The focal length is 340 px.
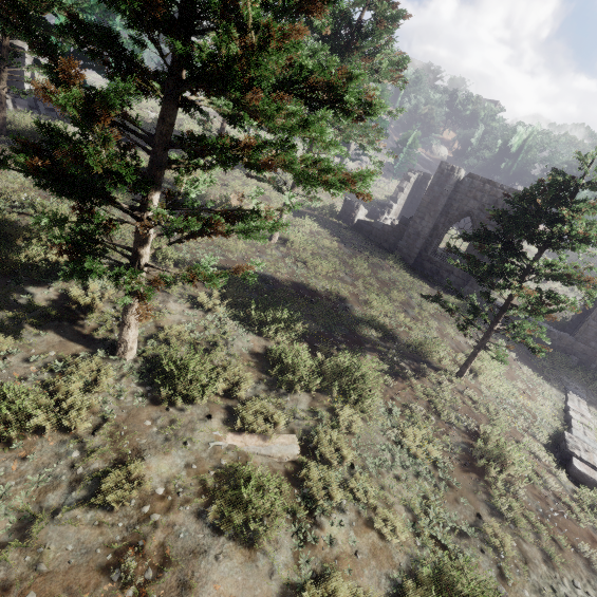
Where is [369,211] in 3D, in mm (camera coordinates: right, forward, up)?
(5735, 27209, 6991)

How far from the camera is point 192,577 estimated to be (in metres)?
4.51

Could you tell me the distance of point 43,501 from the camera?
490cm

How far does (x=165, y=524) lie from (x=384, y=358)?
811 centimetres

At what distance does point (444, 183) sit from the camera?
1952 centimetres

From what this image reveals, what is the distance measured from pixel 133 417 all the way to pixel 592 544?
424 inches

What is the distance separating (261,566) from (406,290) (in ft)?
47.2

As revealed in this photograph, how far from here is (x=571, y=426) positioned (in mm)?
12092

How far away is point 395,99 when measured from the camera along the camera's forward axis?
7340 cm

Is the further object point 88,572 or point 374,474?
point 374,474

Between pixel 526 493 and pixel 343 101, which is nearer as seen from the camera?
pixel 343 101

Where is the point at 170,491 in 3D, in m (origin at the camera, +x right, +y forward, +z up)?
(-2.06, 5.47, -3.12)

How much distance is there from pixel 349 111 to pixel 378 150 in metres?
10.4

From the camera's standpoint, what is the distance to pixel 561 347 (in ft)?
58.9

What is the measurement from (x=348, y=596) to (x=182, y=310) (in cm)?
744

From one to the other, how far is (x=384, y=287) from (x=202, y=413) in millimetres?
11609

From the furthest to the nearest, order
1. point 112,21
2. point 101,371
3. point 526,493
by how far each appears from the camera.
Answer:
point 112,21
point 526,493
point 101,371

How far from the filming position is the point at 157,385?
281 inches

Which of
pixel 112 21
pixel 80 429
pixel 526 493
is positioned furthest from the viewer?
pixel 112 21

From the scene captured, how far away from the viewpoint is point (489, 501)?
7.88m

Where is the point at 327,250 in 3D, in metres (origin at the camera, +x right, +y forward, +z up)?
(1.52, 17.81, 2.51)

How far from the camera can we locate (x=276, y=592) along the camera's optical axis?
4.85 meters

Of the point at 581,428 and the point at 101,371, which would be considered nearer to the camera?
the point at 101,371
